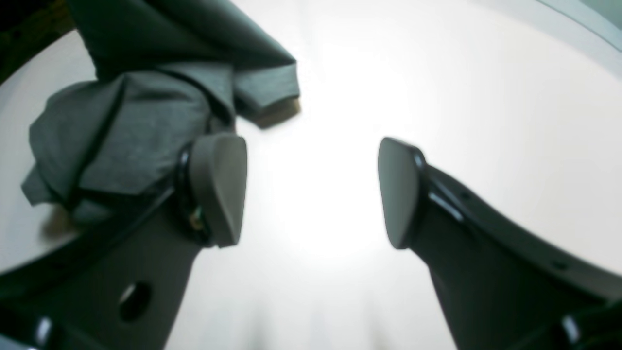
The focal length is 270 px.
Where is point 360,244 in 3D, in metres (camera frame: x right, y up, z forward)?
(0.039, -0.055, 0.211)

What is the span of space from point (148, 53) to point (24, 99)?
24.1cm

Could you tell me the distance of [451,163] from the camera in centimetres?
24.0

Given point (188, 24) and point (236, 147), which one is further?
point (188, 24)

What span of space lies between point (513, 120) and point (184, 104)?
308mm

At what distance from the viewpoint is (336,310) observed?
0.621 feet

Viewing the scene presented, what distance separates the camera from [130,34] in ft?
0.72

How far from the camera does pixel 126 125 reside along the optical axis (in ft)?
0.71

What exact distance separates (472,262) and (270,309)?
0.536ft

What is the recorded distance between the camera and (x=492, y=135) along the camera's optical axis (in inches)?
9.90

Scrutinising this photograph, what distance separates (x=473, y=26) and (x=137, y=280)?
16.56 inches

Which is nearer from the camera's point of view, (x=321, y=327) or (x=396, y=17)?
(x=321, y=327)

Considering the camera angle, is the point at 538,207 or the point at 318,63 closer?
the point at 538,207

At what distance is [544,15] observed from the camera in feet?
1.09

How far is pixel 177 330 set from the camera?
7.45 inches

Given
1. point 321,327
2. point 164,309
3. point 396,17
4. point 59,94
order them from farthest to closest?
point 396,17
point 59,94
point 321,327
point 164,309

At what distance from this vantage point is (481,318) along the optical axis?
2.50 inches

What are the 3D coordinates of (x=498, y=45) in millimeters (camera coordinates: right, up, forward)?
(220, 153, 311)

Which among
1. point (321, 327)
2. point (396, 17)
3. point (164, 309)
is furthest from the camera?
point (396, 17)

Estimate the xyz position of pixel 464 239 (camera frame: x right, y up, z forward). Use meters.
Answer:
(0.038, -0.016, 0.067)

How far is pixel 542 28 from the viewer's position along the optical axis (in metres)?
0.32

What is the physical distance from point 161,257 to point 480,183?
244mm

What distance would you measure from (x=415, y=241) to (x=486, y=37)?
349 mm
